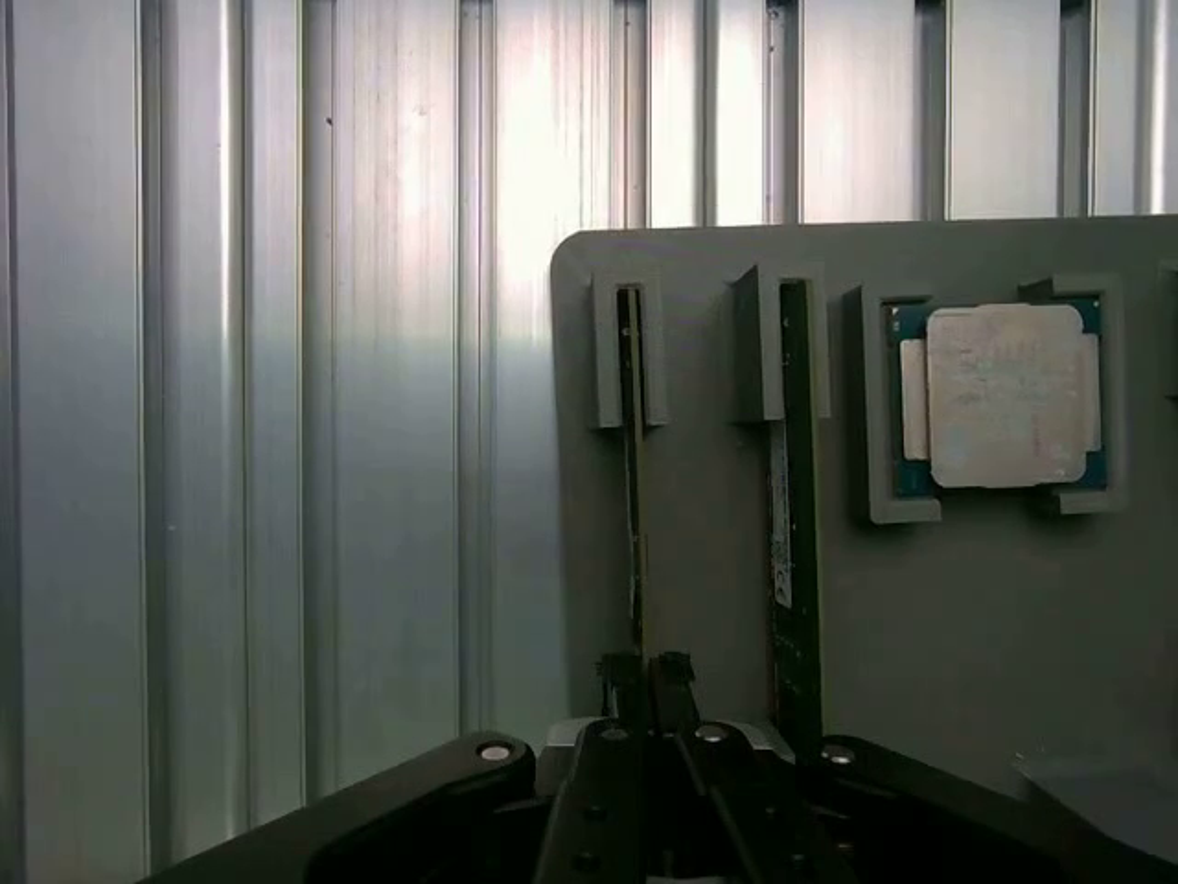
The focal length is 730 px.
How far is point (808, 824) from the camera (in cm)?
8.0
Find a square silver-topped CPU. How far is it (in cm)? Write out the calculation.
Pixel: (1007, 363)
Edges: (1007, 304), (1011, 486)
Size in pixels = √((1011 - 1007)² + (486 - 304)²) = 182 px
Physical size ≈ 4.3 cm
Distance = focal length · physical size / size in pixels = 730 · 4.3 / 182 = 17.2 cm
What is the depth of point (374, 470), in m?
0.185
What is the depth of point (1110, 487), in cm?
17.4
